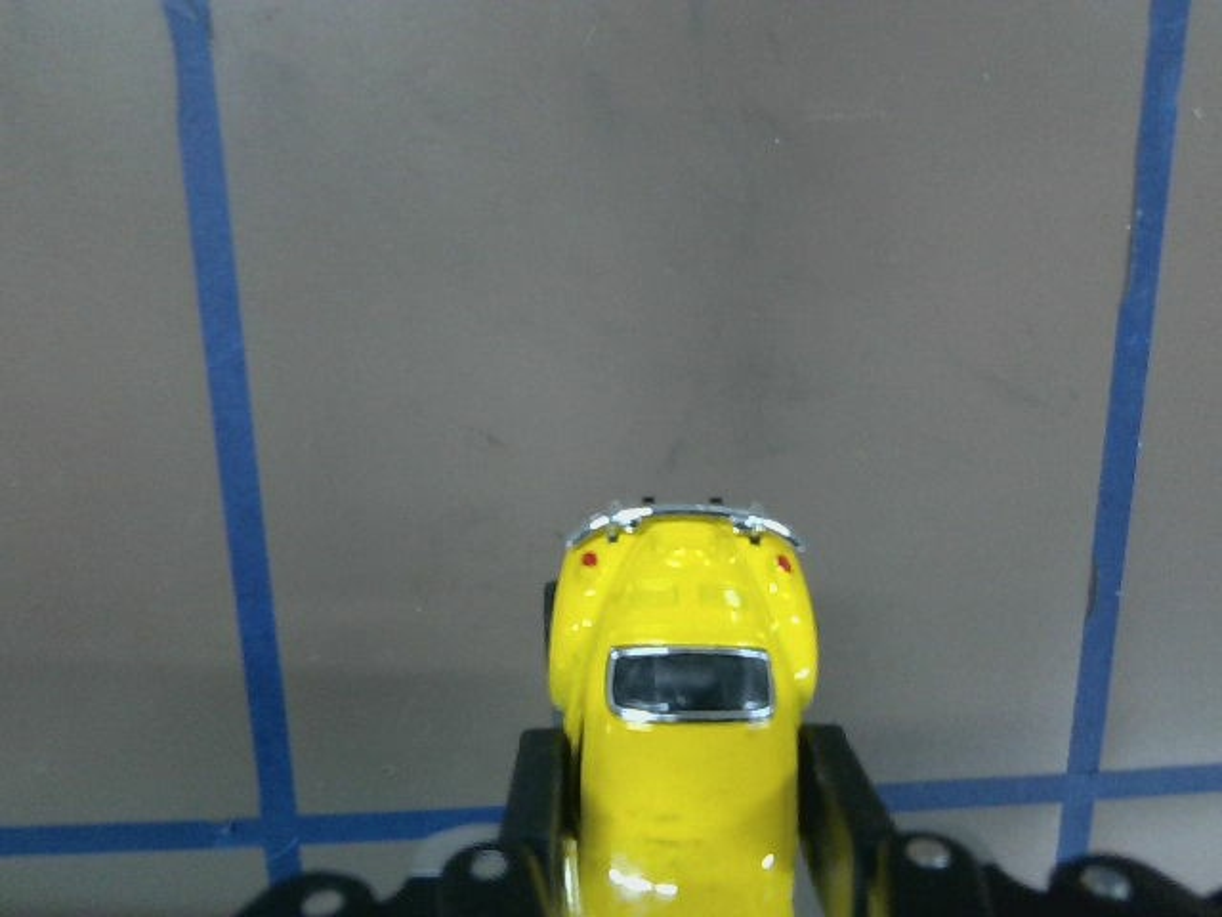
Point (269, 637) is 0.0 inches above the table.
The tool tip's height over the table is 3.5 inches.
